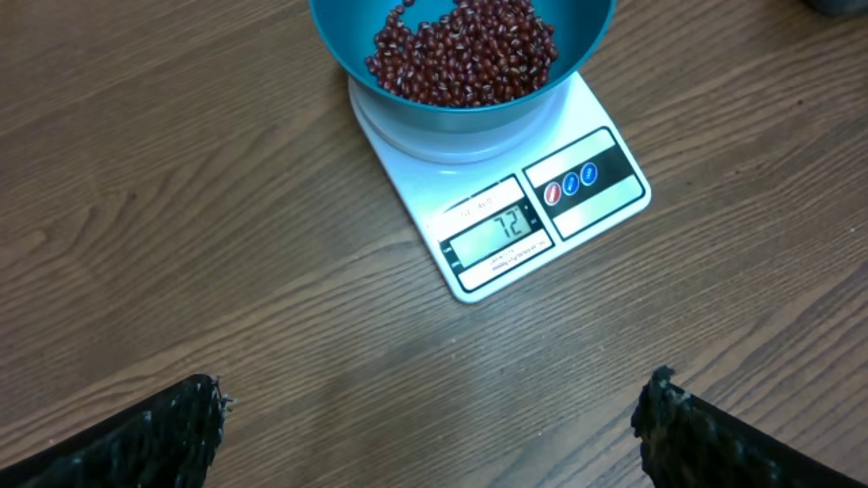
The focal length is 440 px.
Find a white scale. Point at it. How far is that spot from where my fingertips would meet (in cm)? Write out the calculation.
Where the fingertips would meet: pixel (432, 400), depth ≈ 9.5 cm
White scale: pixel (513, 190), depth ≈ 29.4 cm
Ahead = object depth − fingertip depth = 29.4 − 9.5 = 19.9 cm
Right of the fingertips ≈ 5.2 cm
Down from the fingertips ≈ -7.0 cm
Distance = √(ahead² + right² + down²) = √(19.9² + 5.2² + (-7.0)²) = 21.7 cm
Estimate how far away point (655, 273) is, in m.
0.301
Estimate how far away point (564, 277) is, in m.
0.302
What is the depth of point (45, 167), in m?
0.330
